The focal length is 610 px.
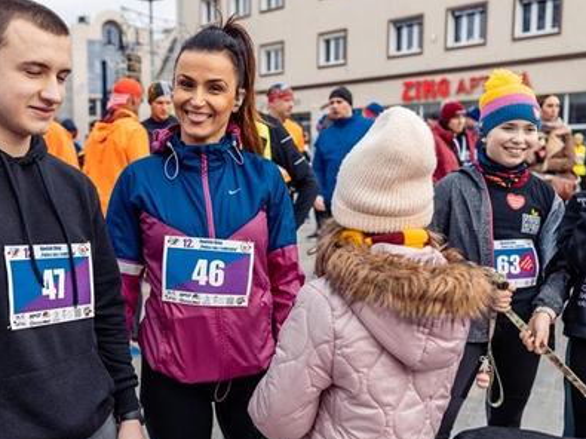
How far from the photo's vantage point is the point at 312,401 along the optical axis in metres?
1.68

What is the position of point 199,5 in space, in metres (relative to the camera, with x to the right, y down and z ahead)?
(-4.82, -10.95, 31.39)

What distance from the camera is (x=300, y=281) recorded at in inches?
91.4

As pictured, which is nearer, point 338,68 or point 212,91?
point 212,91

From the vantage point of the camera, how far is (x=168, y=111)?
5.59m

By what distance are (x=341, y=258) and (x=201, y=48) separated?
962mm

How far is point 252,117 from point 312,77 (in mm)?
24990

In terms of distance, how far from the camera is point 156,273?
2.08 metres

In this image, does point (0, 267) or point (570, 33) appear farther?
point (570, 33)

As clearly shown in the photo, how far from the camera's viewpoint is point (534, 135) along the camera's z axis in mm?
2919

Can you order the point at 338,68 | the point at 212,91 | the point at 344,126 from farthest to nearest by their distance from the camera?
the point at 338,68, the point at 344,126, the point at 212,91

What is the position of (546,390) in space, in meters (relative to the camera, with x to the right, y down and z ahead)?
(1.91, 1.30, 4.83)

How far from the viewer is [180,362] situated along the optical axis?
6.60ft

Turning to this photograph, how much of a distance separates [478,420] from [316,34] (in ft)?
78.7

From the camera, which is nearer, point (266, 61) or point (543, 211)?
point (543, 211)

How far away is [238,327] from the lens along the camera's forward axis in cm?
207

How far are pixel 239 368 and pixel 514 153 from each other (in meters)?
1.63

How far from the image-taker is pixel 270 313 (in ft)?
7.28

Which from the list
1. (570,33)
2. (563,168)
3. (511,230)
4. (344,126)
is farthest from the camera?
(570,33)

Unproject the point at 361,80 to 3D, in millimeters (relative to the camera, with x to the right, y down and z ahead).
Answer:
(2651, -5509, 25044)

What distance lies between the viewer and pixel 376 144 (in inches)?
66.6

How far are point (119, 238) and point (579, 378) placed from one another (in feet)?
7.22

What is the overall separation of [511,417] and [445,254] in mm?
1520
